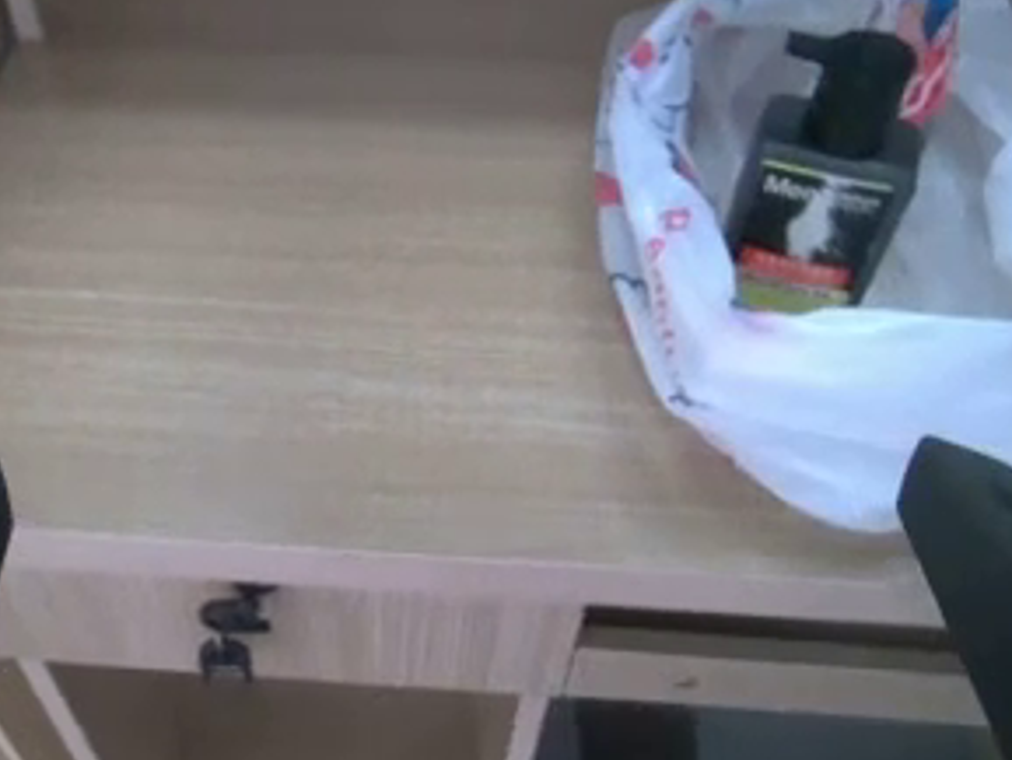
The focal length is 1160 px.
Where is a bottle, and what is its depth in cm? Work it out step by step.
Pixel: (828, 180)
Edge pixels: (750, 148), (909, 201)
Span in the image = √((909 − 750)² + (201 − 148)²) = 168 px
True span ≈ 6.3 cm
Depth = focal length × true span ÷ span in the image = 1160 × 6.3 ÷ 168 = 43.5 cm
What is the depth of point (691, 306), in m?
0.426
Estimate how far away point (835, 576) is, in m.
0.448
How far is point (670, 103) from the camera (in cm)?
55.4
